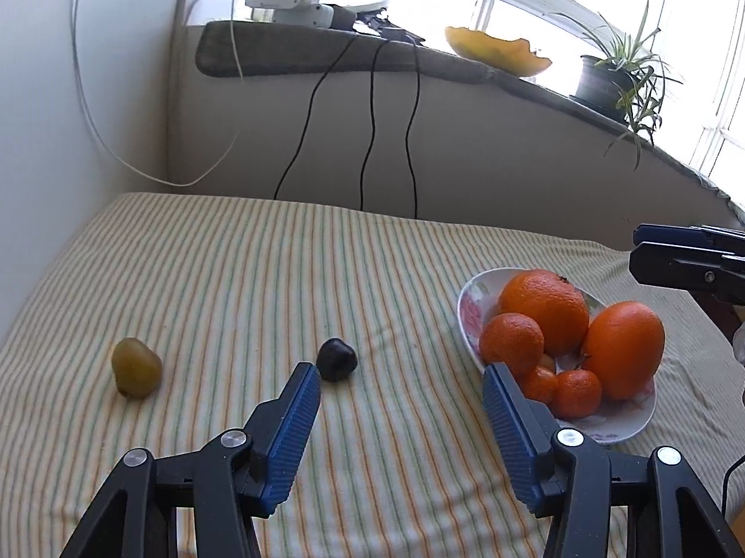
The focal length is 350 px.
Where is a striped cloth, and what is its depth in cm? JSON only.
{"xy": [236, 270], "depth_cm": 26.1}
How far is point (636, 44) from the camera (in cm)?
48.7
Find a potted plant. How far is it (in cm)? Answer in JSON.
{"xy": [616, 75], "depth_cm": 47.7}
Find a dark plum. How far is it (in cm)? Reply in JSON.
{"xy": [337, 359], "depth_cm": 20.4}
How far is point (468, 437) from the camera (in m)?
0.194
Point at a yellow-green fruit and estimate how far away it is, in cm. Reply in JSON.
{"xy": [136, 368], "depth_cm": 14.9}
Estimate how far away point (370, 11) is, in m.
0.636
